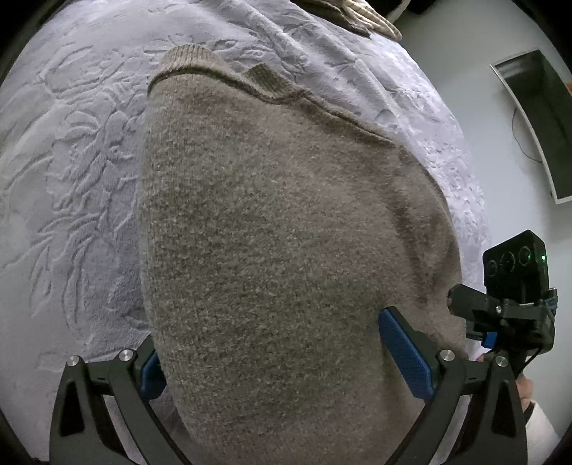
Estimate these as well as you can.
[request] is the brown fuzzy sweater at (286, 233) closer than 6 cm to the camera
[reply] no
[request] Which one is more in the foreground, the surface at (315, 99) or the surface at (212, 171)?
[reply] the surface at (212, 171)
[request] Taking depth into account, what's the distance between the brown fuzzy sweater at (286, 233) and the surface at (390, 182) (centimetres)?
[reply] 8.8 cm
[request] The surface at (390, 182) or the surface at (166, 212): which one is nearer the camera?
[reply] the surface at (166, 212)
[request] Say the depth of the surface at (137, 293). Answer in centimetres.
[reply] 8.4 cm
